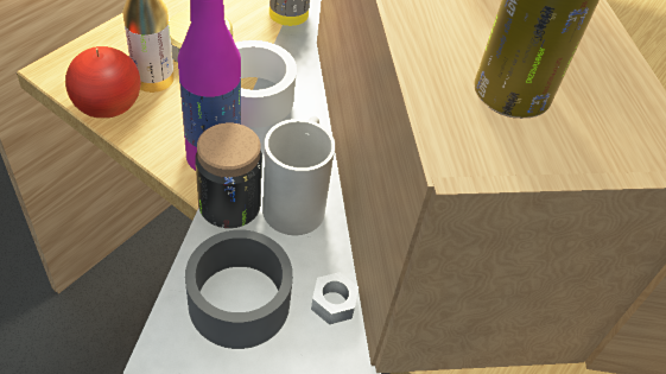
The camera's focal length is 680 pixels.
### what depth is the nut at (338, 287) at
25 in

### Give the depth of the bottle at (208, 61) relative to the camera.
24 in

### Would the surface at (109, 340) be more than 70 in from the camera in this shot? Write 1 for yes and 0 for no.
0

### For the surface at (58, 362) and the surface at (287, 57), how much farther from the camera is the first?
17 in

### Length of the straight line joining the surface at (58, 362) and the bottle at (208, 61)?
33 in

### How far off is the surface at (361, 221) from whoever took this picture?
25 in

### i need the depth for the surface at (97, 118)
29 in

